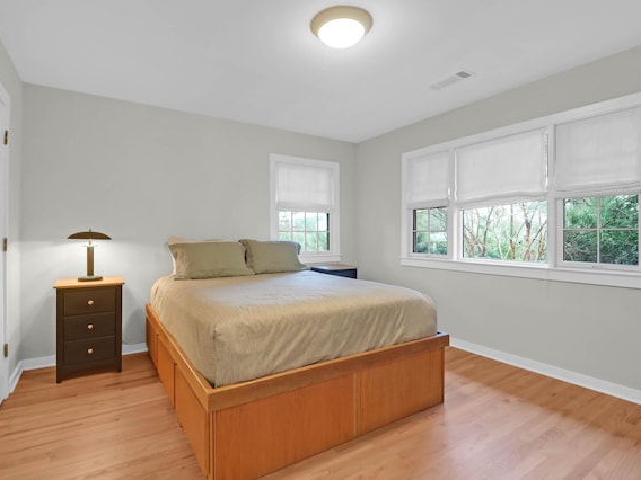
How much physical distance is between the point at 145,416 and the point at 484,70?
3.57 meters

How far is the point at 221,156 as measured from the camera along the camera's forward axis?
390 cm

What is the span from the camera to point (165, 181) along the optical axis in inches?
140

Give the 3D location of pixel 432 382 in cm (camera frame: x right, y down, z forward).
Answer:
(76, 97, 236)

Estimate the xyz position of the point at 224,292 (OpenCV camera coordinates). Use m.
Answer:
(-0.65, 0.35, 2.30)

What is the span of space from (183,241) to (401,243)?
2.53 m

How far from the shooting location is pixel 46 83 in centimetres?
299

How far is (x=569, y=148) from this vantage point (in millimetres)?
2853

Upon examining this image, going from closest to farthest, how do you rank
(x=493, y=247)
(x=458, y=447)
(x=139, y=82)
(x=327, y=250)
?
1. (x=458, y=447)
2. (x=139, y=82)
3. (x=493, y=247)
4. (x=327, y=250)

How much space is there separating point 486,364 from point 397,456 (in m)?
1.74

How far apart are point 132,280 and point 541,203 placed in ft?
12.8

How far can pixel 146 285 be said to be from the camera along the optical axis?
11.4ft

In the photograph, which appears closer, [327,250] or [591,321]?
[591,321]

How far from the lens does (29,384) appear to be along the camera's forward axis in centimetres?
264

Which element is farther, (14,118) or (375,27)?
(14,118)

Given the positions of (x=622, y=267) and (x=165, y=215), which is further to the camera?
(x=165, y=215)

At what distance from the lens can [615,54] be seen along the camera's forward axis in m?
2.58

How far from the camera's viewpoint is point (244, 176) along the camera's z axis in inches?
160

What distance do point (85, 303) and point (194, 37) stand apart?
222 cm

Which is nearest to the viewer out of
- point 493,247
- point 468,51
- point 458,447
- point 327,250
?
point 458,447

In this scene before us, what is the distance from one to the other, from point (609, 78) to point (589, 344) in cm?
201

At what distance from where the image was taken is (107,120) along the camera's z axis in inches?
129

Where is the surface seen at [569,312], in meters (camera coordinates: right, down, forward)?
(2.00, 0.59, 2.83)
